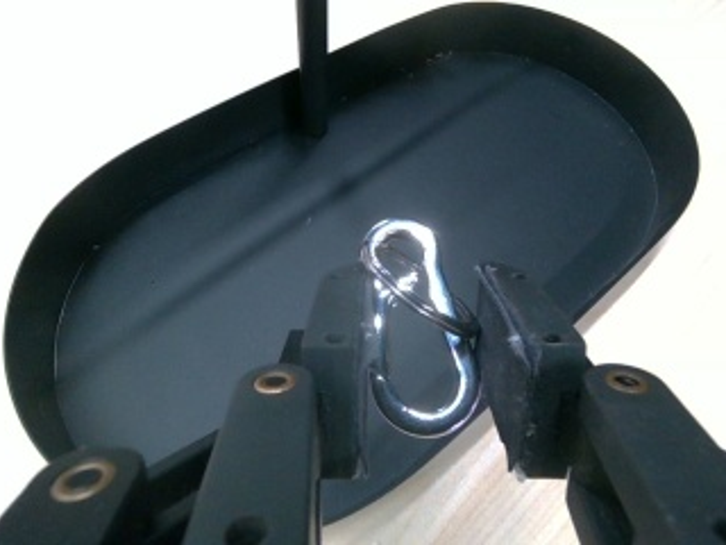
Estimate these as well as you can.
[request] For this photo, is the black oval tray at (620, 103) or point (173, 516) closer to the camera?
[reply] Point (173, 516)
[request] Which one is deeper in the image, point (552, 484) or point (94, 37)?
[reply] Point (94, 37)
[request] Could you estimate how far point (436, 101) is from the camera?
[reply] ~25.6 centimeters
[request] Does point (182, 248) lie beyond 10 centimeters of the camera?
[reply] Yes
[request] Work out how far point (110, 200) is from the camera's viewpoint.
[reply] ~19.4 centimeters
[request] Estimate the distance that separates the black oval tray at (620, 103) and point (39, 507).
[reply] ~29.8 centimeters
[request] What's the camera depth reading for point (39, 507)?
[reply] ~5.2 centimeters
